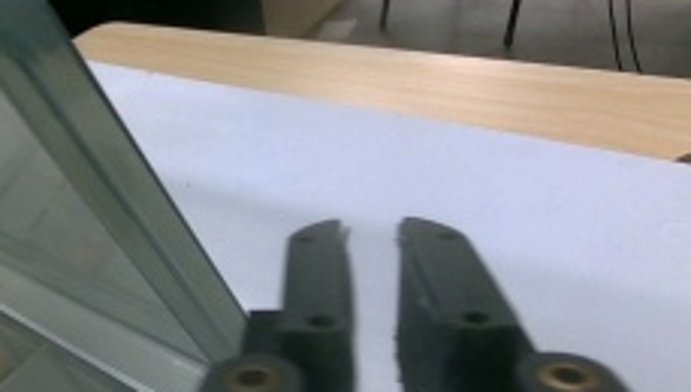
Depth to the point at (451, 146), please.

The point at (451, 146) lies at roughly 32 cm from the camera.

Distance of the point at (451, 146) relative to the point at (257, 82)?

The point at (451, 146) lies at a distance from the point at (257, 82) of about 18 cm.

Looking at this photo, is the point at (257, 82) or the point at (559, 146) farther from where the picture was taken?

Looking at the point at (257, 82) and the point at (559, 146), the one further back is the point at (257, 82).

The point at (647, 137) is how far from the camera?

Seen from the camera, the point at (647, 137) lies at a depth of 34 cm.

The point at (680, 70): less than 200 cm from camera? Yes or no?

yes

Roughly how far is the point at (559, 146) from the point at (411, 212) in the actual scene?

The segment joining the point at (559, 146) and the point at (411, 212) has a length of 8 cm.

